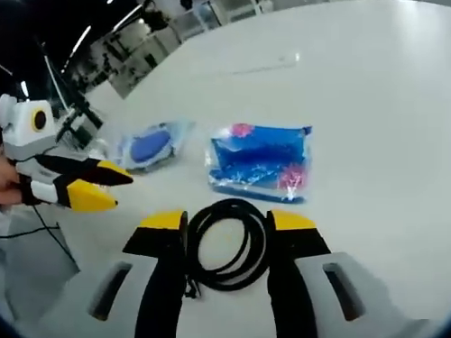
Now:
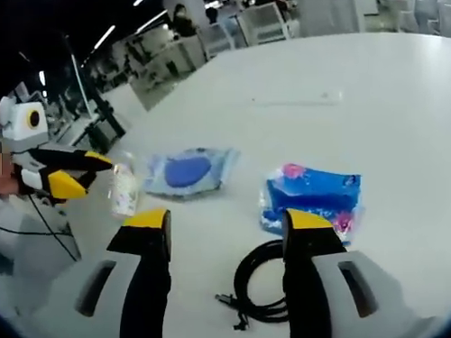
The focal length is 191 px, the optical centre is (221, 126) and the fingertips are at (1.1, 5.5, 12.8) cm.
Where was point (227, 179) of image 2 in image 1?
[181, 147]
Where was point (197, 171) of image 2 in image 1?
[158, 144]
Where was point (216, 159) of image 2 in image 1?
[173, 130]
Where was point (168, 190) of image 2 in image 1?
[132, 165]
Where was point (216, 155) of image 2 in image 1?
[173, 126]
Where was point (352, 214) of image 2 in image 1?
[302, 167]
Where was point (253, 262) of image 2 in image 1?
[201, 223]
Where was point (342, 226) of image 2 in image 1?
[292, 181]
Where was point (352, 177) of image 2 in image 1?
[303, 130]
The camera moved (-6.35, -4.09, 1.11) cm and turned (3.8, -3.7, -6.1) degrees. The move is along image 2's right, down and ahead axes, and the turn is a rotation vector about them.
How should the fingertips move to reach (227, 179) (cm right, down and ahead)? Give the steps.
In image 1: (181, 147)
Lens distortion: small
Corrected for the turn = (181, 147) rotated by (-3.8, 3.7, 6.1) degrees = (191, 156)
Parallax in x = 191 - 227 = -36 px
Pixels from centre = 191 - 221 = -30 px
Depth = (focal length * move right - pixels from centre * move ahead) / parallax = (191 * (-6.35) - (-30) * 1.11) / (-36) = (-1212.85 - (-33.3)) / (-36) = -1179.55 / (-36) = 32.8 cm
Right of the camera ≈ 1.1 cm
Down from the camera ≈ 9.4 cm
Offset = (right, down, depth) - fingertips = (1.1, 9.4, 32.8) - (1.1, 5.5, 12.8) = (0.0, 3.9, 20.0) cm
Would closing now pinch that exact spot? no
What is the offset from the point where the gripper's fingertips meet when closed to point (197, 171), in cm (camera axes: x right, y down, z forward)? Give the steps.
In image 1: (158, 144)
Lens distortion: too large to triangulate
Depth by eye ≈ 36.5 cm
Right of the camera ≈ -4.6 cm
Down from the camera ≈ 8.8 cm
Offset = (right, down, depth) - fingertips = (-4.6, 8.8, 36.5) - (1.1, 5.5, 12.8) = (-5.7, 3.3, 23.7) cm
Would closing now pinch that exact spot? no
